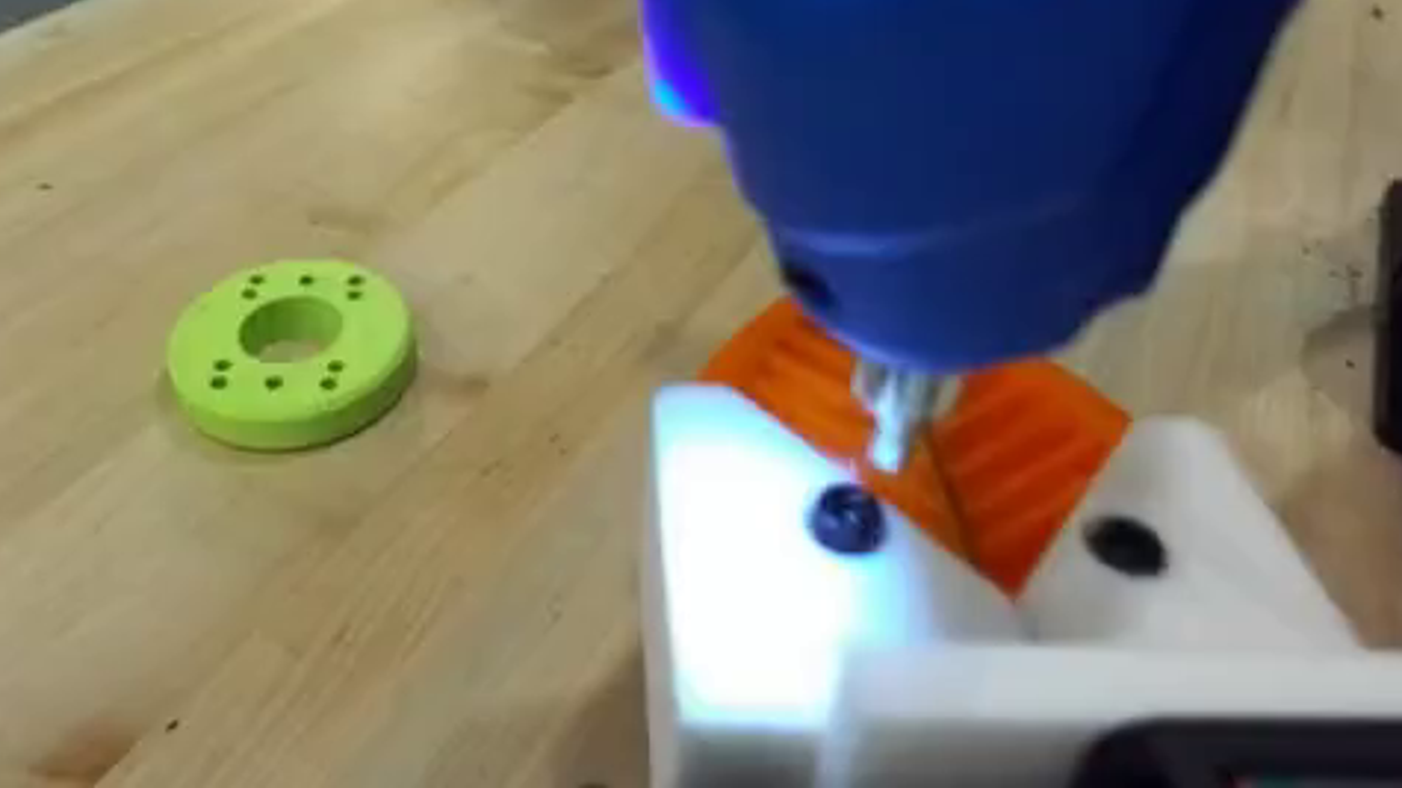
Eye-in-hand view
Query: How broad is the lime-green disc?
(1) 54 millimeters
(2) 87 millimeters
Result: 2
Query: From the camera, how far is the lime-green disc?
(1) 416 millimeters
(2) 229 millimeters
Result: 1
